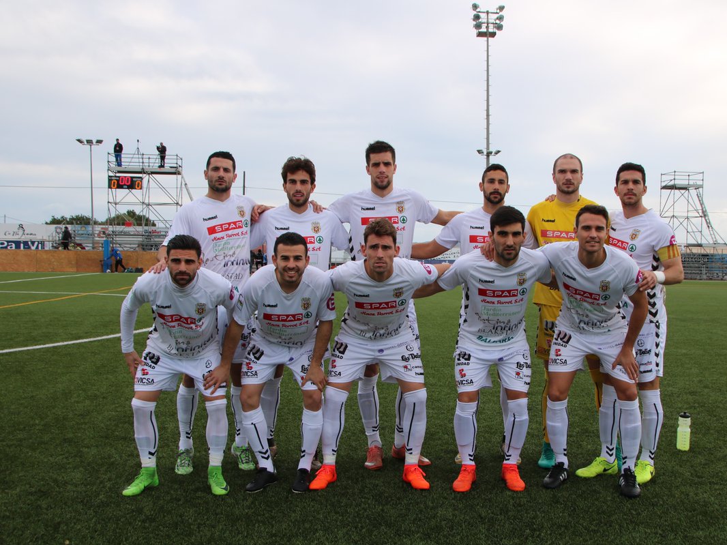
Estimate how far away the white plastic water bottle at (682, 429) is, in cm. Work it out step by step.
Endpoints: (684, 411), (682, 451)
Real size: about 33.3 cm
Size in pixels = sqrt((684 - 682)^2 + (451 - 411)^2) = 40 px
Focal length: about 530 px
Distance = focal length * real size / size in pixels = 530 * 33.3 / 40 = 441.2 cm
